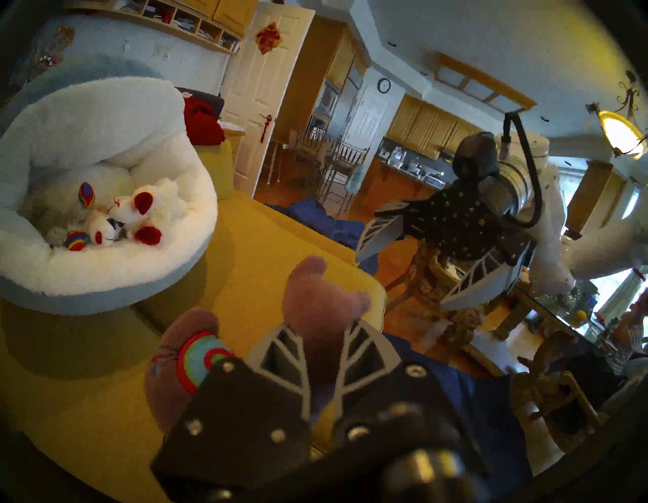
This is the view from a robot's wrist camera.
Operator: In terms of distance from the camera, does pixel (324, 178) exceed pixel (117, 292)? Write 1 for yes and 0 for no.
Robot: 1
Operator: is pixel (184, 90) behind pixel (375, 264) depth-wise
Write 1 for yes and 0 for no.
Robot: 0
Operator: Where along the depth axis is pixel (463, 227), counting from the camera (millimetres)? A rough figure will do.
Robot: 231 millimetres
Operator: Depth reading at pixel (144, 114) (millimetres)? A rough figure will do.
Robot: 367 millimetres
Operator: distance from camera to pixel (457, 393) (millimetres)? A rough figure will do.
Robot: 1348 millimetres
